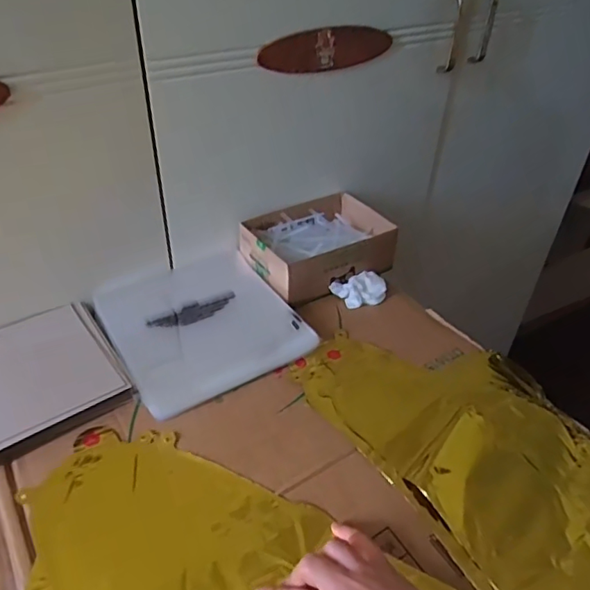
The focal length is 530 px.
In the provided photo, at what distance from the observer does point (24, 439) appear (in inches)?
20.55

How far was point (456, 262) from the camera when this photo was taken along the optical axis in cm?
134.0

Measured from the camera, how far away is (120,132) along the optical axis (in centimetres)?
69.4

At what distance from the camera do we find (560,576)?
43.3 centimetres

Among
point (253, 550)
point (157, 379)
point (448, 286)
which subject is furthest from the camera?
point (448, 286)

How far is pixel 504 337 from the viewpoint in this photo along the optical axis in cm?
135.8

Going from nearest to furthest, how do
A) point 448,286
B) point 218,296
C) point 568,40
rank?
point 218,296, point 568,40, point 448,286

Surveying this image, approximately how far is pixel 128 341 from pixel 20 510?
20.6 cm

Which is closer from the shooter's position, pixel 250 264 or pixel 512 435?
pixel 512 435

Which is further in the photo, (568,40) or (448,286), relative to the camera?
(448,286)

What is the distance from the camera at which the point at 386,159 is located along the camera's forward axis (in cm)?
89.4

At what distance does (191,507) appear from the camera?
465 mm

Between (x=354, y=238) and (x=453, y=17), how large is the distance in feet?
1.102

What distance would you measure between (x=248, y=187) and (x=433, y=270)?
0.750 m

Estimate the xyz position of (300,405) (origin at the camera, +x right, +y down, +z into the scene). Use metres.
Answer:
(0.006, 0.117, 0.562)

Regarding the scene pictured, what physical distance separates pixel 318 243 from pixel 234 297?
12.9 cm

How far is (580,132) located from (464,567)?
953 millimetres

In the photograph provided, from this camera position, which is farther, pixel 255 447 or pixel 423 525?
pixel 255 447

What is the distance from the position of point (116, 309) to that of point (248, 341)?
172 mm

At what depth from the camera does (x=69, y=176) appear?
0.684 m

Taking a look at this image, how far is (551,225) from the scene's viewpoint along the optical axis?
119.3 centimetres

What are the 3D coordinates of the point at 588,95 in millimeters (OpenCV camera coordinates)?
(576, -391, 1040)

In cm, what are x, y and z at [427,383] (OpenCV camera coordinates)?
(14.7, 9.8, 59.0)
